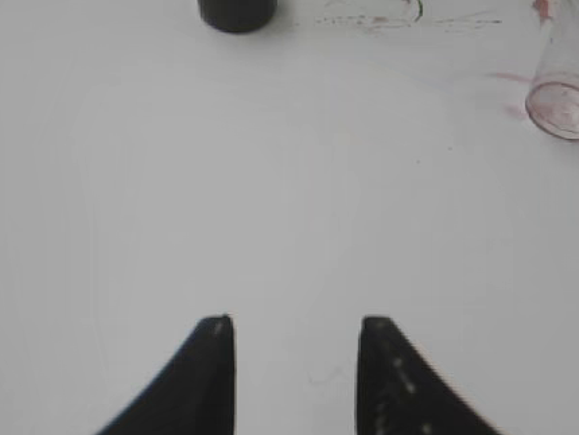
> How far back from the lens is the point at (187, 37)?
I'd estimate 49.4 cm.
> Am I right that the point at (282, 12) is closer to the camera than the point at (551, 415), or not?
no
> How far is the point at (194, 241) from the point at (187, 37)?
My estimate is 18.7 cm.
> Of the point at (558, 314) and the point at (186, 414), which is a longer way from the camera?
That would be the point at (558, 314).
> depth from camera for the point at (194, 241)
It's roughly 38.5 cm from the lens.
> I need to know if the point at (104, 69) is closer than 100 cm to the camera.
yes
